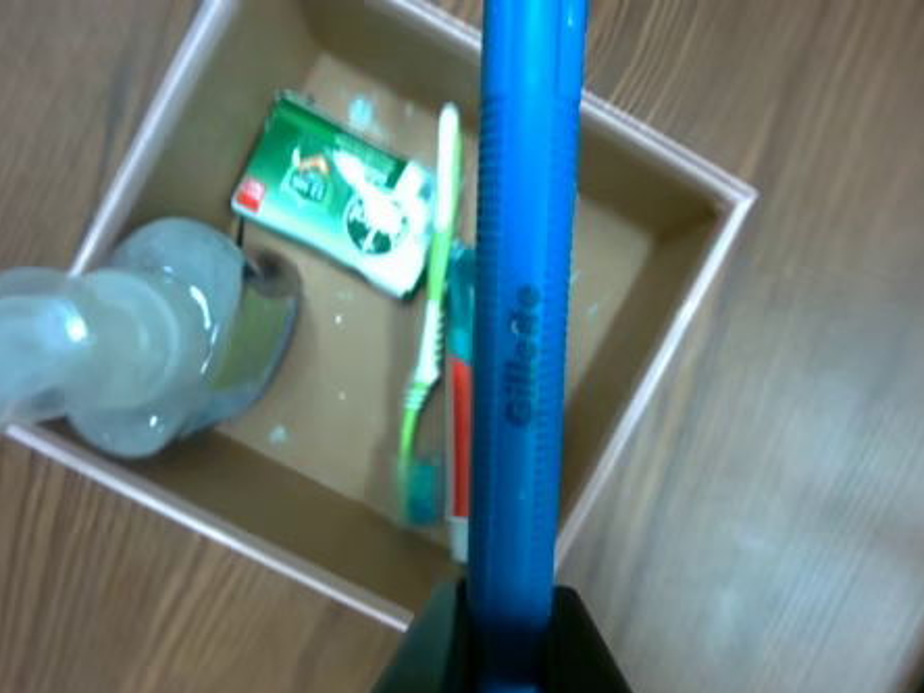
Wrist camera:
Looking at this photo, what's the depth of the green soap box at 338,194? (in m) 0.290m.
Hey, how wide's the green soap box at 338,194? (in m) 0.050m.
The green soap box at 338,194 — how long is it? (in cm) 8.2cm.
